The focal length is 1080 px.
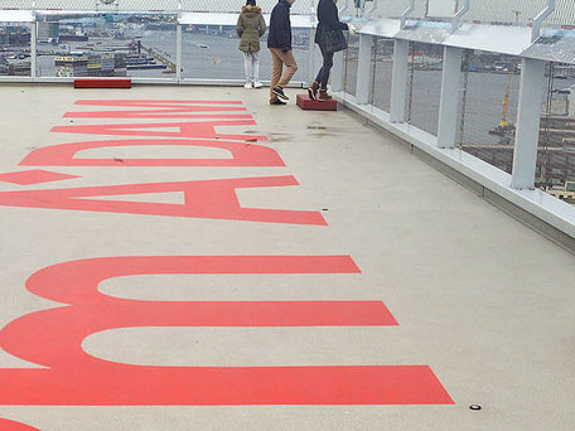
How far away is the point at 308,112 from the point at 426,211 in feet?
24.9

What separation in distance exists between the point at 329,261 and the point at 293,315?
1224mm

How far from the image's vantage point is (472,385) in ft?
14.5

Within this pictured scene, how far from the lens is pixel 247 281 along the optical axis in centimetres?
599

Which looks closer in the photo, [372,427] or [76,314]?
[372,427]

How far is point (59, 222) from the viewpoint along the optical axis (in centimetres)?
742

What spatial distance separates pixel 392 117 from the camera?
12742mm

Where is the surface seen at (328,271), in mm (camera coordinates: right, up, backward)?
(231, -325, -6273)

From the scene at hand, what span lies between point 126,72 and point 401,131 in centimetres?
944

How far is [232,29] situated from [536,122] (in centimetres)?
1338

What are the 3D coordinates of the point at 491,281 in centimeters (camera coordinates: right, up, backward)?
(113, -38, -618)

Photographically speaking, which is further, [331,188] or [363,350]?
[331,188]

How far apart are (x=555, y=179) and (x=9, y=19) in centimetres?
1406

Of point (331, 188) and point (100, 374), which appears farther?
point (331, 188)

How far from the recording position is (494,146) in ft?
29.8

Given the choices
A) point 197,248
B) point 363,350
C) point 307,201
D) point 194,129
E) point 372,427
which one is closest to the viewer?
point 372,427

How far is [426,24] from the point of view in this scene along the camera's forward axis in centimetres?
1116

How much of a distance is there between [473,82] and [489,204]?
150 centimetres

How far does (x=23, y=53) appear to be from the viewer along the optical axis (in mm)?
19685

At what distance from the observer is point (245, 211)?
805 centimetres

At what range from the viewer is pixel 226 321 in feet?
17.1

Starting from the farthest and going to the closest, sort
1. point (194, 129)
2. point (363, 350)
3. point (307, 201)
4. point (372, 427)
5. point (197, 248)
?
point (194, 129) > point (307, 201) > point (197, 248) > point (363, 350) > point (372, 427)

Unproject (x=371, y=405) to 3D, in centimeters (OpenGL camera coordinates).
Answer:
(32, -73, -414)
